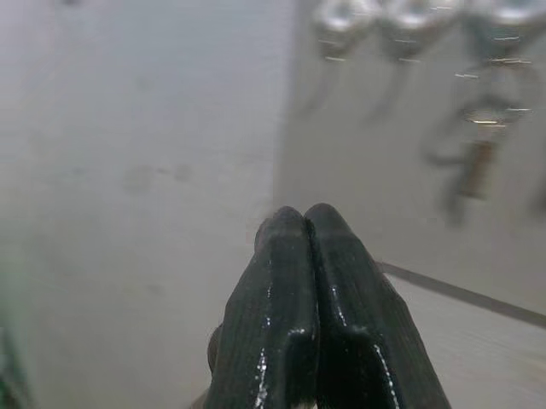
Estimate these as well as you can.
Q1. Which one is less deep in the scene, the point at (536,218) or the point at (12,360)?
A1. The point at (536,218), by the look of it.

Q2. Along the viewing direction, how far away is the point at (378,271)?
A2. It's 7.1cm away.

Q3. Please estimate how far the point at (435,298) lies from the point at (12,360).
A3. That's roughly 120.3cm.

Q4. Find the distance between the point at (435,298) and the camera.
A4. 27.8cm from the camera.

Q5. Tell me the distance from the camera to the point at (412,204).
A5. Approximately 27.5cm.

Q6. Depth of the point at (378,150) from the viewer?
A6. That's 28.5cm.

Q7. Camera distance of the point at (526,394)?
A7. Somewhere near 25.2cm.

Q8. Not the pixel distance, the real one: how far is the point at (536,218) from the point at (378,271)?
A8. approx 21.9cm

